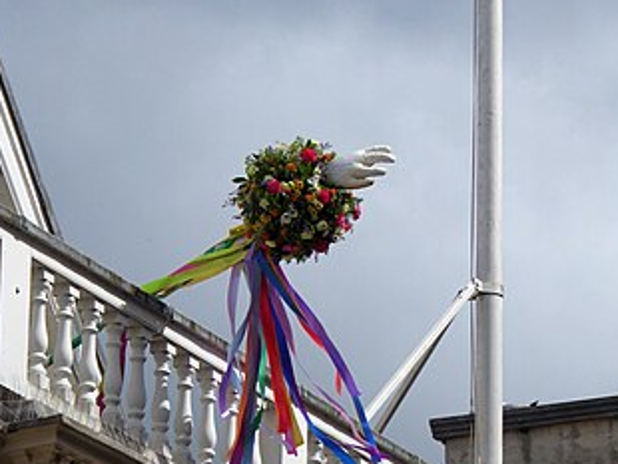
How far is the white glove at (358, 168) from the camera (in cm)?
1964.1
